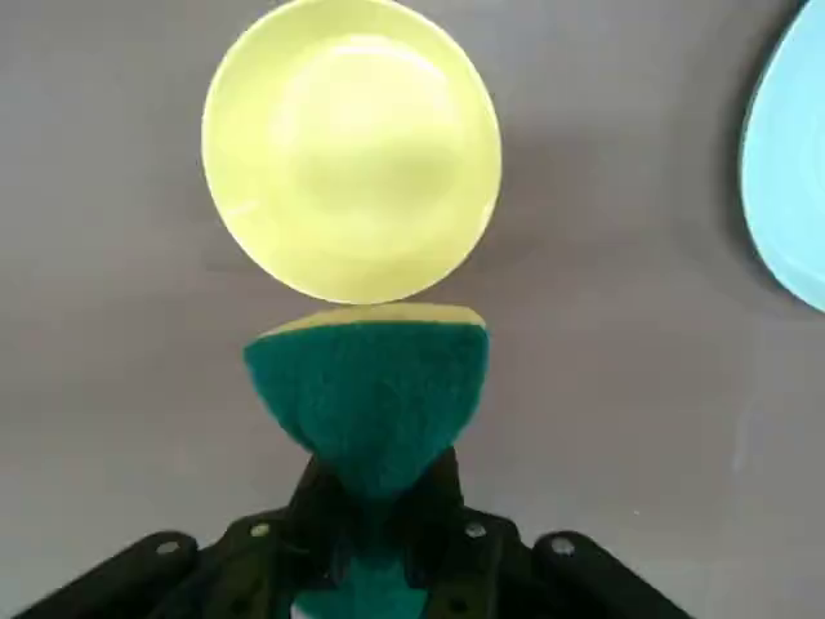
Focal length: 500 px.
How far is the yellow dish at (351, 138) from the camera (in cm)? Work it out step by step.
Physical span: about 12.3 cm
Edge pixels: (203, 152), (499, 152)
Span in pixels = 499 - 203 = 296 px
Depth = focal length * physical span / span in pixels = 500 * 12.3 / 296 = 20.8 cm
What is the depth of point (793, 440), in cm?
28.9
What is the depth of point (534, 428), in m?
0.295
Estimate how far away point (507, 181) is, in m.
0.238
